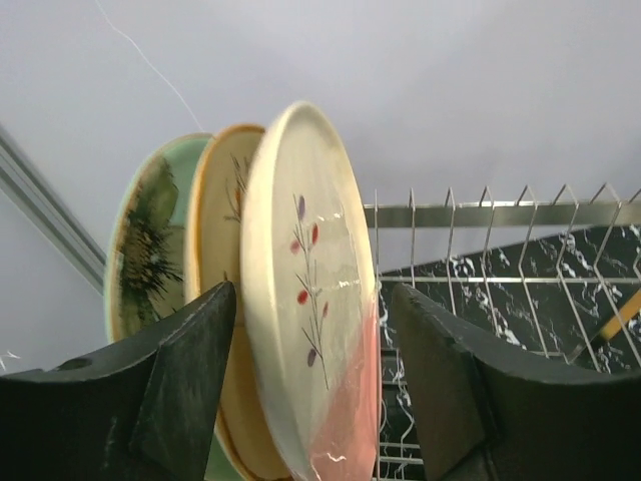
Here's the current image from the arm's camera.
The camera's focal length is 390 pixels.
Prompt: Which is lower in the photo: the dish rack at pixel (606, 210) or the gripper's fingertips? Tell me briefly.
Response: In the photo, the gripper's fingertips appear lower than the dish rack at pixel (606, 210).

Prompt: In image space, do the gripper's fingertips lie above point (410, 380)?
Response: Yes.

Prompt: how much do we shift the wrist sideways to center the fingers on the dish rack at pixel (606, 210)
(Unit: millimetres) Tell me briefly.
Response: 237 mm right, roughly.

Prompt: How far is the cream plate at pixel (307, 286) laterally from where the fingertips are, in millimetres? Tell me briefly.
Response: 5 mm left or so.

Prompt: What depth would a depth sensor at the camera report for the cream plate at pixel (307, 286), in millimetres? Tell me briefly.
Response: It's roughly 178 mm from the lens.

